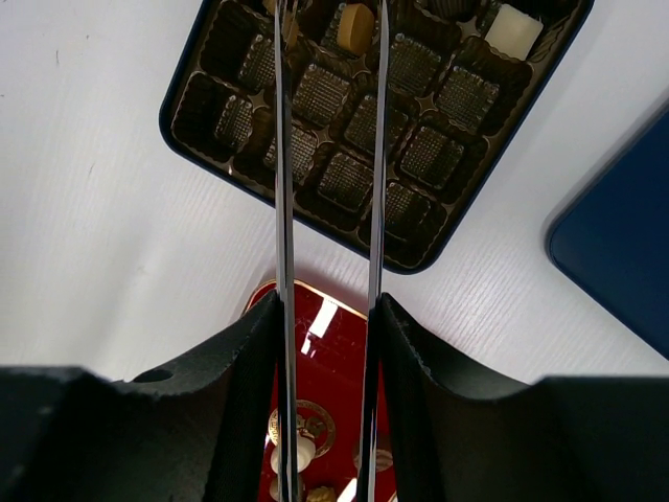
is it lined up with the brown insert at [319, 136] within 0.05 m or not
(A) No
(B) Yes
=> (B)
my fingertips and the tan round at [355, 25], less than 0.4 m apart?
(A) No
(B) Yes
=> (B)
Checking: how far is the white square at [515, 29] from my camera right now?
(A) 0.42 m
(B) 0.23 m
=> (B)
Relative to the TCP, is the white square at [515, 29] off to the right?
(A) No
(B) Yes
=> (B)
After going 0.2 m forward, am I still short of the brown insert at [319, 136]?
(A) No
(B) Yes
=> (A)
